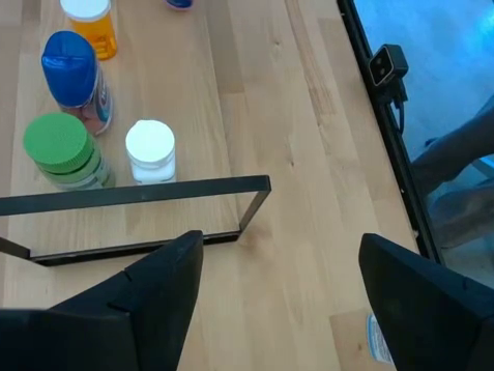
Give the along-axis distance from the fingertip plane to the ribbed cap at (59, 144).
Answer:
15 cm
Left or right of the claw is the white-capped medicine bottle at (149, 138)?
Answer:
left
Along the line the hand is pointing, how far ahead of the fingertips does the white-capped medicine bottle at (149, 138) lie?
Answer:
18 cm
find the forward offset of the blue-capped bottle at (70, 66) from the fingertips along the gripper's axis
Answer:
20 cm
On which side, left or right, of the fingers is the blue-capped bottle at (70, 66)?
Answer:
left
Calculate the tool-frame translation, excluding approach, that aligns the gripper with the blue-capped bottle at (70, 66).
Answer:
left: 16 cm / up: 6 cm
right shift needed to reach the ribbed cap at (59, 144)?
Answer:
no
